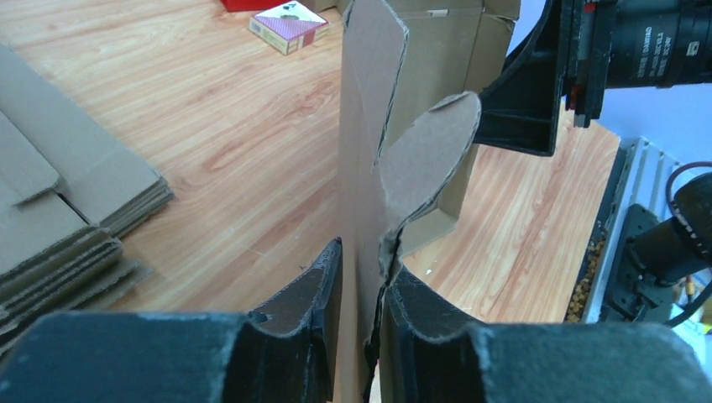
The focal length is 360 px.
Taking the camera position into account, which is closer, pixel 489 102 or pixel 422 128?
pixel 422 128

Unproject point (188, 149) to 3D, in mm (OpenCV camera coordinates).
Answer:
(-168, -54, 349)

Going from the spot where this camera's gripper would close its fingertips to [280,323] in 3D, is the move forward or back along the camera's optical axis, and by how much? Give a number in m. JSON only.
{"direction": "back", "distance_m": 0.081}

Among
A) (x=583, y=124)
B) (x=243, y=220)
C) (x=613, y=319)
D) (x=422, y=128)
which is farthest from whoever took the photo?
(x=613, y=319)

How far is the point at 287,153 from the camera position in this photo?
383mm

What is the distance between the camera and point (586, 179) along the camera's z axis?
519 mm

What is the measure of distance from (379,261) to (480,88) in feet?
0.77

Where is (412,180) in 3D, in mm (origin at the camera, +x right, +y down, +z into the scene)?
(13, -6, 94)

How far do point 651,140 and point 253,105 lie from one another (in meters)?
0.68

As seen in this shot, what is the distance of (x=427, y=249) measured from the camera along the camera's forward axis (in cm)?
36.5

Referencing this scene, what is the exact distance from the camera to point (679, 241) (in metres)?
0.39

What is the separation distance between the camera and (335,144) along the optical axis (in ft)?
1.34

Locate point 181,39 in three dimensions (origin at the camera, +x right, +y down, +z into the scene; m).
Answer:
(-0.218, -0.200, 0.434)

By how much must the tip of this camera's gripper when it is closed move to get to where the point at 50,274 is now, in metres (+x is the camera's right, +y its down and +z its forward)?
(-0.168, 0.021, 0.045)

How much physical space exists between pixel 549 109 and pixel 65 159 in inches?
13.87

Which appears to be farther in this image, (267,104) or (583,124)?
(267,104)

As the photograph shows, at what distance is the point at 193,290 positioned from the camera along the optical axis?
27.8cm

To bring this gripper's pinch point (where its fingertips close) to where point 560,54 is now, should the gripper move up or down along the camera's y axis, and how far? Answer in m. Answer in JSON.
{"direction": "up", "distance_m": 0.101}

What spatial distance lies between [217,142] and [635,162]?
24.94 inches

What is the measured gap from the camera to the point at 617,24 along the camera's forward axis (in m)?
0.22

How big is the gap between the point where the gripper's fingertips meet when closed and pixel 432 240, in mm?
234

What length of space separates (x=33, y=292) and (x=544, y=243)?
1.473 feet

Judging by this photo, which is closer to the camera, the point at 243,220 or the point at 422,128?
the point at 422,128

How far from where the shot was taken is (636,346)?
0.109 ft

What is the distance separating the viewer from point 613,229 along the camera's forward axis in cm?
47.1

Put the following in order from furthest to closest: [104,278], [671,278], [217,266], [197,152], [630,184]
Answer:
1. [630,184]
2. [671,278]
3. [197,152]
4. [217,266]
5. [104,278]

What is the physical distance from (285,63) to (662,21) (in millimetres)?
383
